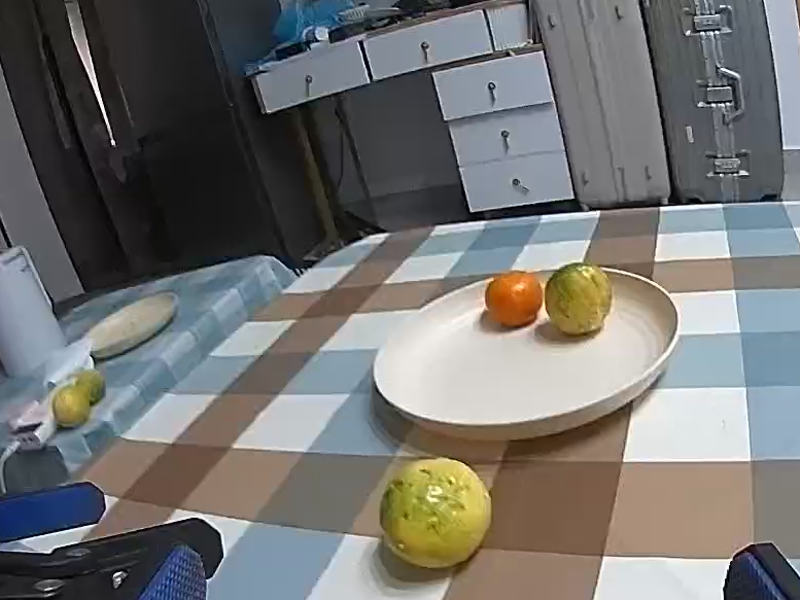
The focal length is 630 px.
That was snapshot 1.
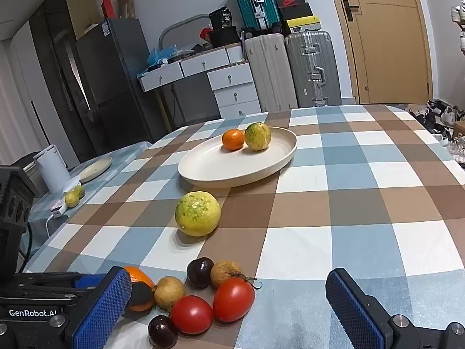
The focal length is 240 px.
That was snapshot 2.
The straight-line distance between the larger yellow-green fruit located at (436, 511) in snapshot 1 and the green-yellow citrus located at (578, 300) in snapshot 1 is 20 cm.
